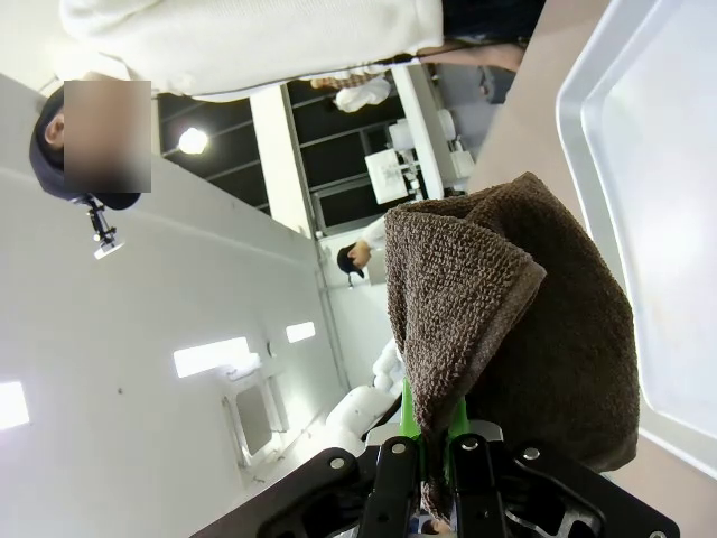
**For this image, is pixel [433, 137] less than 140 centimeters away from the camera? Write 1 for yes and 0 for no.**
0

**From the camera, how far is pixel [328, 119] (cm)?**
around 603.3 centimeters

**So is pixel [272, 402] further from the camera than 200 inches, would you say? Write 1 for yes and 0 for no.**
0

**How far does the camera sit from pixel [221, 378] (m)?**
around 2.914 meters

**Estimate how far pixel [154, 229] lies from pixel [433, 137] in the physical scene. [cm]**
around 191.3 centimeters

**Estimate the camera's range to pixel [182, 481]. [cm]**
around 212.1 centimeters

